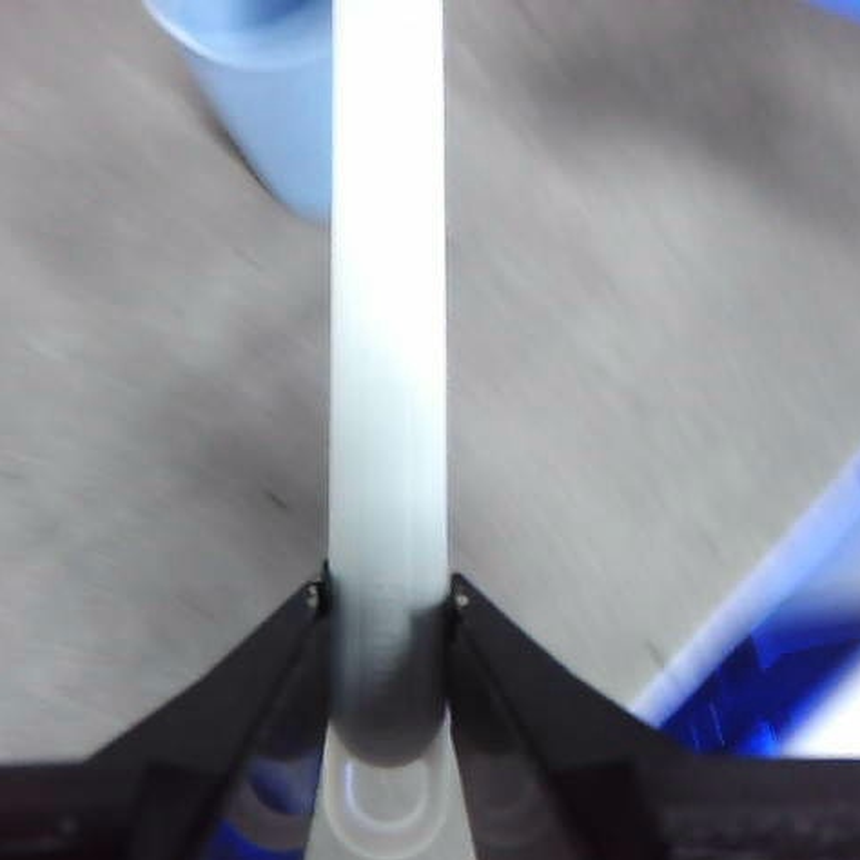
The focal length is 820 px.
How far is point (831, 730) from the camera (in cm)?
28.7
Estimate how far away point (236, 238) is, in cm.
38.9
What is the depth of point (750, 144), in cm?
36.9
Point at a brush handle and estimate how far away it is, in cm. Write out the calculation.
Location: (387, 365)
Opposite edges: (331, 382), (445, 382)
Apparent size = 445 - 331 = 114 px
Real size ≈ 1.6 cm
Depth = focal length × real size / apparent size = 820 × 1.6 / 114 = 11.5 cm
